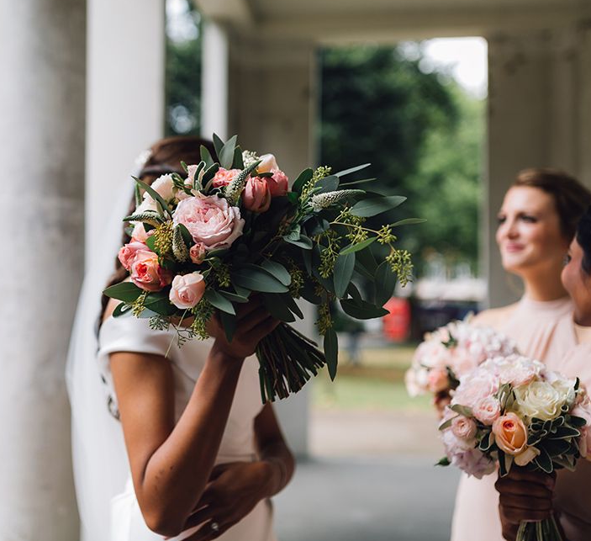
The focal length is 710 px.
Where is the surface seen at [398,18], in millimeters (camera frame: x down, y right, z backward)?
(-2671, 1086, -7497)

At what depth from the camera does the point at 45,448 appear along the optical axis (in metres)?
2.85

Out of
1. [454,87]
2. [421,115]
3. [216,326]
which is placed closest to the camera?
[216,326]

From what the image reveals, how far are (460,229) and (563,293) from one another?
60.7 feet

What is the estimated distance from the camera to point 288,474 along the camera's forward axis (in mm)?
2198

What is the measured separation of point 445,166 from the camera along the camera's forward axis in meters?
21.4

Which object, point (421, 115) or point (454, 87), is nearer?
point (421, 115)

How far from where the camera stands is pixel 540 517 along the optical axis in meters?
1.84

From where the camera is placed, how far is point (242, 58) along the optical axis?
25.6ft

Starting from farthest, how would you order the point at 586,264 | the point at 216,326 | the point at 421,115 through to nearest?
the point at 421,115 → the point at 586,264 → the point at 216,326

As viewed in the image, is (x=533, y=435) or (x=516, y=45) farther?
(x=516, y=45)

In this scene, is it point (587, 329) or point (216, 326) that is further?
point (587, 329)

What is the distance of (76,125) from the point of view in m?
3.01

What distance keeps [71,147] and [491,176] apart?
536 centimetres

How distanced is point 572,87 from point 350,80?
11448 mm

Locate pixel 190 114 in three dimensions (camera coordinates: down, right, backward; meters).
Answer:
(-3.02, -2.04, -13.77)

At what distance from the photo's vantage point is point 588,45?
22.6ft

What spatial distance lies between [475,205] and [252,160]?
2071 cm

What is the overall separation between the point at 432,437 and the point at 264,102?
209 inches

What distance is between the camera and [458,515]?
2.82 metres

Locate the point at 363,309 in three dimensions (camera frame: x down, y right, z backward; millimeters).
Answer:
(87, 153, -1589)

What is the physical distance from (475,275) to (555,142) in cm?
1631

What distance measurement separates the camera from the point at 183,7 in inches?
598
